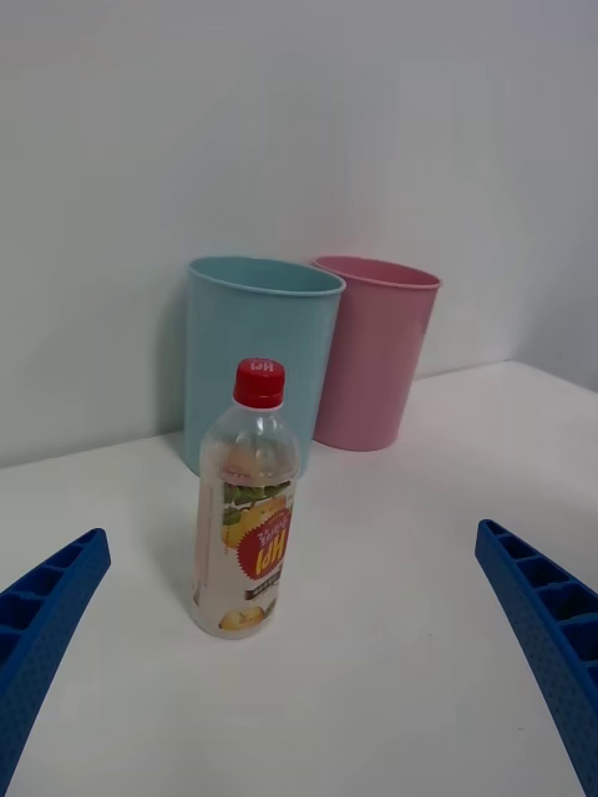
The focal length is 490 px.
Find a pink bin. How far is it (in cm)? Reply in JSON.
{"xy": [370, 350], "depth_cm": 57.8}
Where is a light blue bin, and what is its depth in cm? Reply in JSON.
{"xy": [259, 321], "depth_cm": 44.9}
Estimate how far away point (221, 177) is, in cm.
52.8
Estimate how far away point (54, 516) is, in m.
0.457
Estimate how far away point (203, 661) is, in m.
0.340
